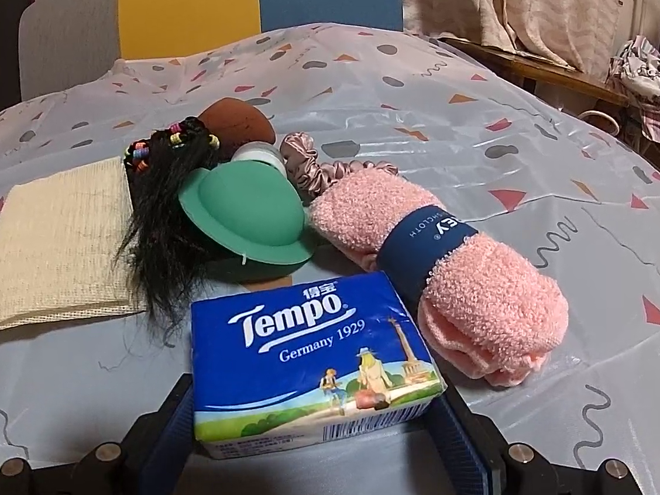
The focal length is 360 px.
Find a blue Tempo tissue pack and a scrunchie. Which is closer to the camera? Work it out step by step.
Blue Tempo tissue pack: pixel (309, 342), depth ≈ 10.6 cm
Scrunchie: pixel (316, 166), depth ≈ 20.1 cm
Compare the depths: 10.6 < 20.1
Answer: blue Tempo tissue pack
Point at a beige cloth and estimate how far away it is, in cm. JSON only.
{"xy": [64, 254], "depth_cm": 14.1}
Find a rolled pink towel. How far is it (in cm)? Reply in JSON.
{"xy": [462, 277], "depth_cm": 11.7}
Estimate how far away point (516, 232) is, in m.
0.187
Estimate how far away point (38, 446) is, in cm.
9.6
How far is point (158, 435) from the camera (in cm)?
7.7
